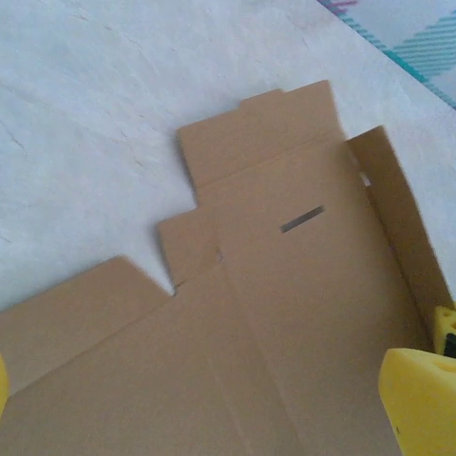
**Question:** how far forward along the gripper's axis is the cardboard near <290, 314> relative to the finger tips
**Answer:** 12.8 centimeters more.

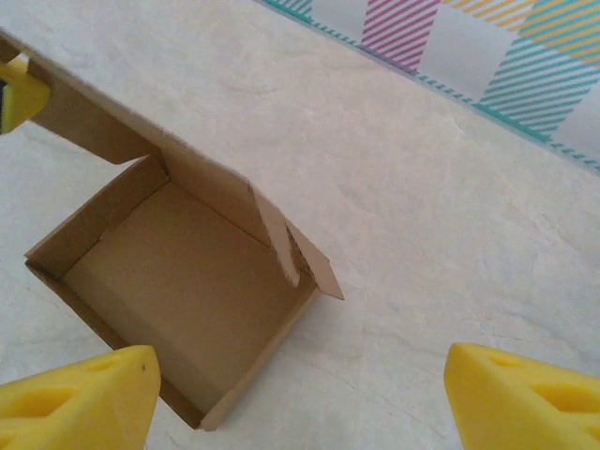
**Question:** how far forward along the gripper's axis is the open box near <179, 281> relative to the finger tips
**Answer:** 20.1 centimeters more.

